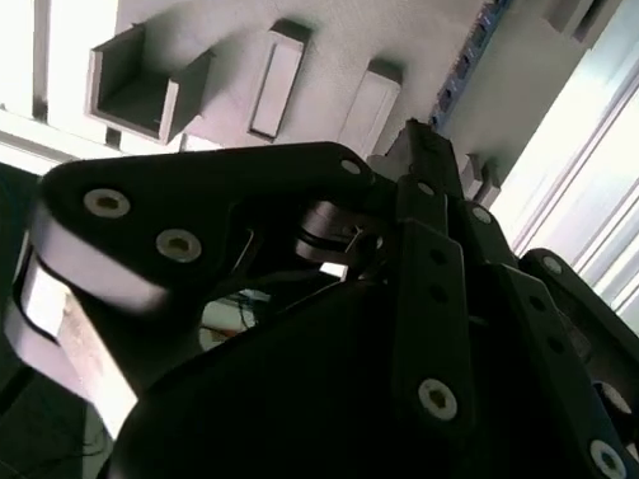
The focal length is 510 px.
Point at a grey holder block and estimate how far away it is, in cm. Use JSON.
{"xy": [140, 102], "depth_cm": 23.6}
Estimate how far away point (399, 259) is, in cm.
9.2
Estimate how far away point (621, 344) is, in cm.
10.3
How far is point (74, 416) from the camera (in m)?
1.592
